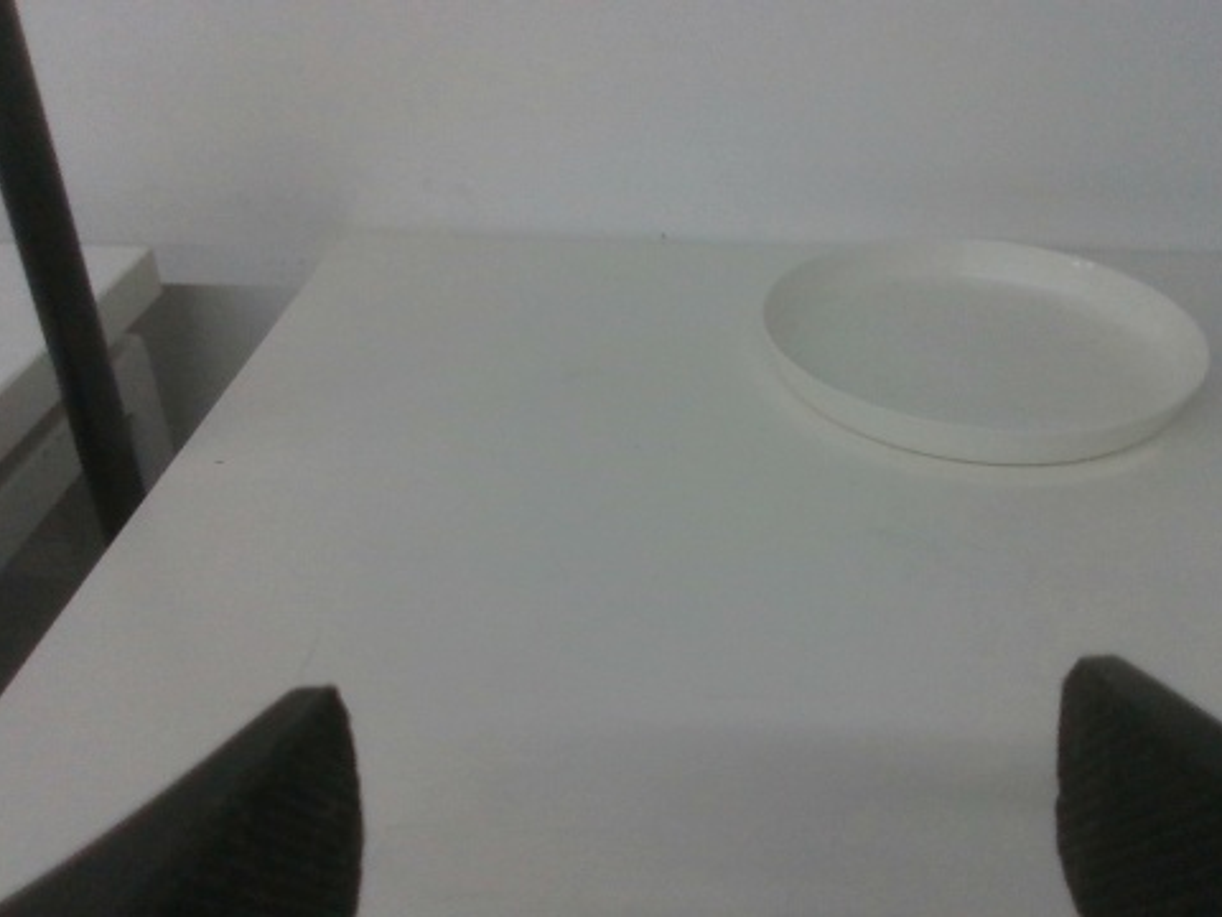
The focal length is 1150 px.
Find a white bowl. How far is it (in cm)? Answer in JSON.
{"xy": [983, 345], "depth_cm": 51.8}
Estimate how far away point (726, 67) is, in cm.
57.5
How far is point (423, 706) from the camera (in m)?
0.328
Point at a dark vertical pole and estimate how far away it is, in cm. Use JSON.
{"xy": [44, 255], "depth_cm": 38.3}
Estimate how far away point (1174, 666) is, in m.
0.342
